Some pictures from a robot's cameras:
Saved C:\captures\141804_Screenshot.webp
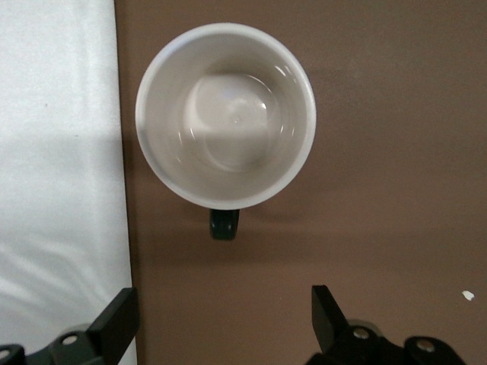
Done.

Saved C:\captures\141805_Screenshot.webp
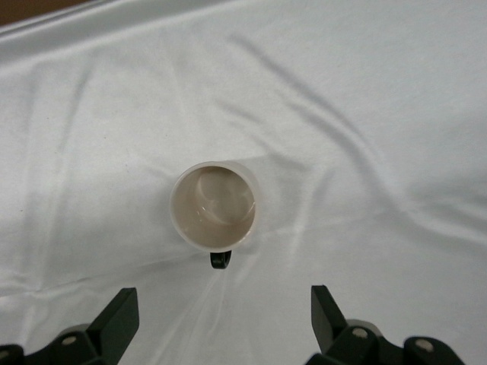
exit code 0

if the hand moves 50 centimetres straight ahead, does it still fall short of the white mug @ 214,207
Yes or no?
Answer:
no
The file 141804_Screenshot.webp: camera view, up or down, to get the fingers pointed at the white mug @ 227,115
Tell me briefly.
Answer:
Move the hand up.
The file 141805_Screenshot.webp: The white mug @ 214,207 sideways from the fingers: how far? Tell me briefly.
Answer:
2.8 centimetres to the left or so.
